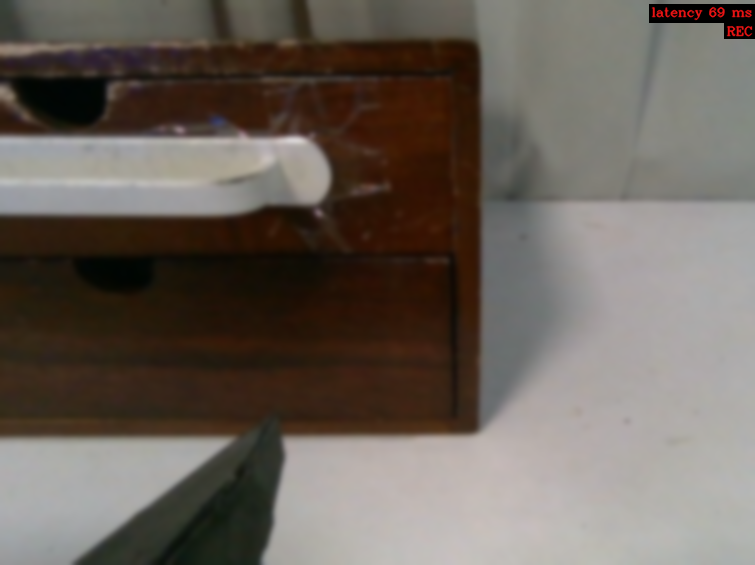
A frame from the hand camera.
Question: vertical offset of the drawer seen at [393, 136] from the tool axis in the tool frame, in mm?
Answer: up 4 mm

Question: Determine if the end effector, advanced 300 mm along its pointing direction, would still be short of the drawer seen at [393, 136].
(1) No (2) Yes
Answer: (1)

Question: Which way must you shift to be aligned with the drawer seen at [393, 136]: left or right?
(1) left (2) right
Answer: (1)

